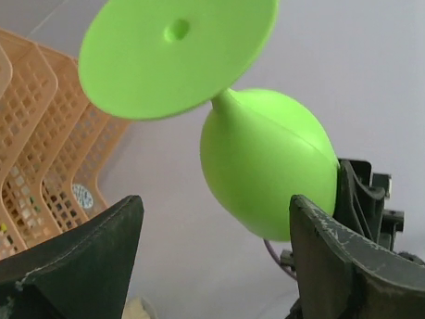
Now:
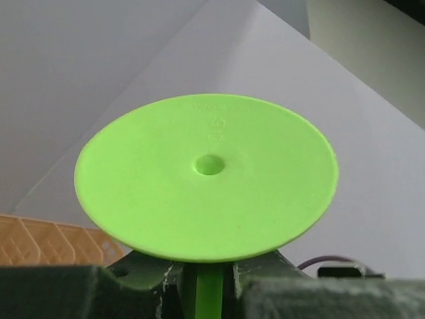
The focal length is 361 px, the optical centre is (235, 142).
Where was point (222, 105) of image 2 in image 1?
moved
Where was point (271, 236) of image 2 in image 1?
moved
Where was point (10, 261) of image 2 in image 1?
[27, 88]
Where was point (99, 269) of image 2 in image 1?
on the gripper
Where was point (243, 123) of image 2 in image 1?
moved
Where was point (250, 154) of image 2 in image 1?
moved
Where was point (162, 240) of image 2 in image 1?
moved
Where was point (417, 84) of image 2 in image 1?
out of view
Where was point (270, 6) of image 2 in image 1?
out of view
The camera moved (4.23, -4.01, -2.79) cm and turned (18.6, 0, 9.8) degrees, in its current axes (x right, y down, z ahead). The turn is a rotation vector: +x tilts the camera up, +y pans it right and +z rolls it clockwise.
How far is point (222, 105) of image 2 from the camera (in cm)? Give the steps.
Same point in image 1: it moved, so can't triangulate
Depth by eye ≈ 12.7 cm
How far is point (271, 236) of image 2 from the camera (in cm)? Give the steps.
Same point in image 1: it moved, so can't triangulate
Depth by eye ≈ 8.8 cm
